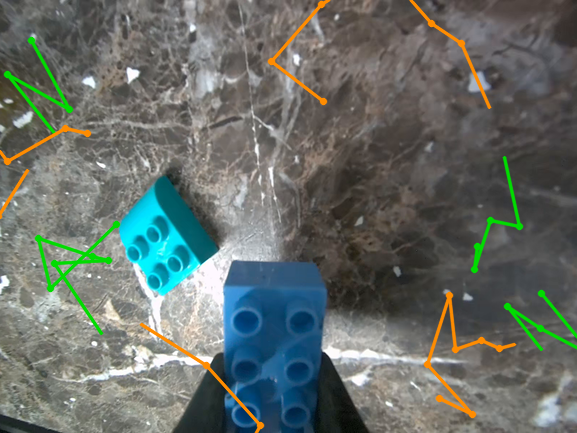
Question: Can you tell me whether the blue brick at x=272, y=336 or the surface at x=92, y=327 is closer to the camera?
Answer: The blue brick at x=272, y=336.

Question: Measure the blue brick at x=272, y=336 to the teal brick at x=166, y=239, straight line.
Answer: Roughly 0.070 m.

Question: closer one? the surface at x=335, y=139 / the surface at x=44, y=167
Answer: The surface at x=335, y=139.

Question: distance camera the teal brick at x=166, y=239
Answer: Roughly 0.111 m.

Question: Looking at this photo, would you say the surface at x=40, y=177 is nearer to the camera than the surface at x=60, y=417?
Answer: Yes.

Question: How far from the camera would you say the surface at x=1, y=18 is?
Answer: Roughly 0.124 m.

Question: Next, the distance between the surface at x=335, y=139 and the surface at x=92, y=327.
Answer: Roughly 0.202 m.

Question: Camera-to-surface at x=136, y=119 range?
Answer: Roughly 0.122 m.

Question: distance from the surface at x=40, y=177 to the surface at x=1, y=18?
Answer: Roughly 0.082 m.

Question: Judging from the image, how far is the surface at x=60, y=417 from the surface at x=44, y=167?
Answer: Roughly 0.211 m.

